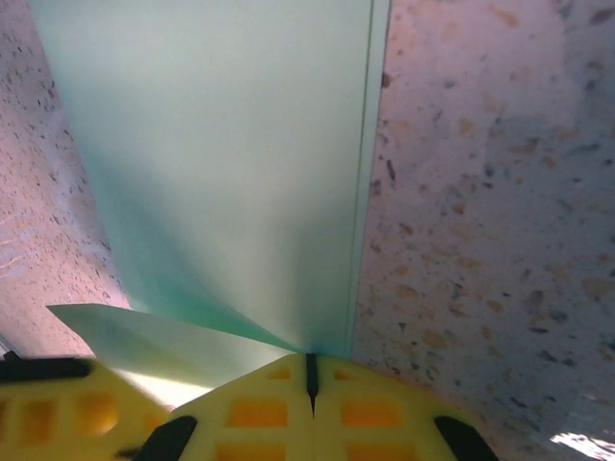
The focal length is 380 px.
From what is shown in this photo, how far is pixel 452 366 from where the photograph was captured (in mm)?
68

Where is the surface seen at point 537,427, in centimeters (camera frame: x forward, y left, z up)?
(6.3, -3.9, -3.3)

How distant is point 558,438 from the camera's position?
61 millimetres

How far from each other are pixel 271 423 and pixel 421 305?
35 mm

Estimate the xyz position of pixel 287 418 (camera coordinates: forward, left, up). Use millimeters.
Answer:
(62, 3, -31)

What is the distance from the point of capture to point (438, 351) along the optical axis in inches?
2.70

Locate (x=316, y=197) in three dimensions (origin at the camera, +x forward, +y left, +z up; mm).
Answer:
(70, -2, 6)

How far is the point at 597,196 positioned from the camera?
0.044 metres

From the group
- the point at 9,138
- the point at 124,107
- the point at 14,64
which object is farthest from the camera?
the point at 9,138

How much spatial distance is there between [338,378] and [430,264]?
3.2 centimetres

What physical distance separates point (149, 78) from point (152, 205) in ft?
0.120

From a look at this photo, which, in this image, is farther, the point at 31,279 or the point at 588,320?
the point at 31,279

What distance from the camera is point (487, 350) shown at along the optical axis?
6.2cm

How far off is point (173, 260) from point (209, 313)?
19 millimetres

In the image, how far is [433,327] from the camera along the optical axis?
0.067 meters

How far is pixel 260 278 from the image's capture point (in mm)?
91

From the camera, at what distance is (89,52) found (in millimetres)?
94

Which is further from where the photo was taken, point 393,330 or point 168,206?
point 168,206

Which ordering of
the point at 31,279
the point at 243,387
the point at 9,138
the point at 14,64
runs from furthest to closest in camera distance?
the point at 31,279
the point at 9,138
the point at 14,64
the point at 243,387

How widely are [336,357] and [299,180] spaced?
0.137ft

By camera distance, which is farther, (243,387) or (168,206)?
(168,206)

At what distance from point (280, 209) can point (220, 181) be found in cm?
1.7

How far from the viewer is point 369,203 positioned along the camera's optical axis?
0.209ft
